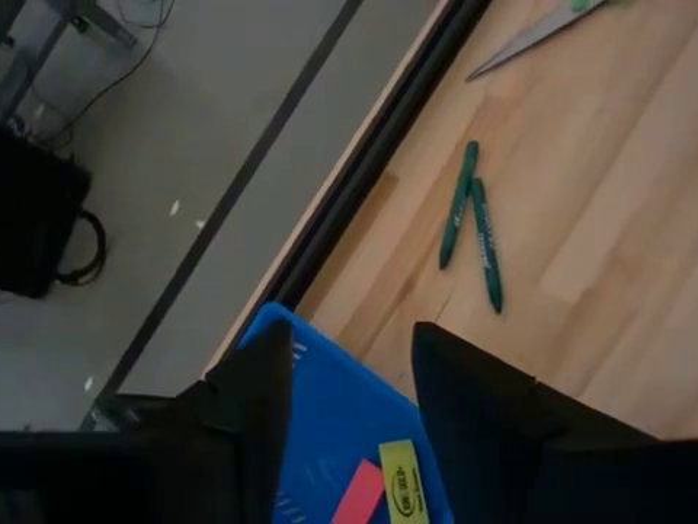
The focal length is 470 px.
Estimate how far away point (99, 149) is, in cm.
217.4
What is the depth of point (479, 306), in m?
0.281
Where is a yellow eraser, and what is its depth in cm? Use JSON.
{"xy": [397, 451], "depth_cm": 26.7}
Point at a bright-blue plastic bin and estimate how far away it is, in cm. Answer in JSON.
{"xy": [352, 414], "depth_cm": 29.6}
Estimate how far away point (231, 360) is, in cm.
8.3
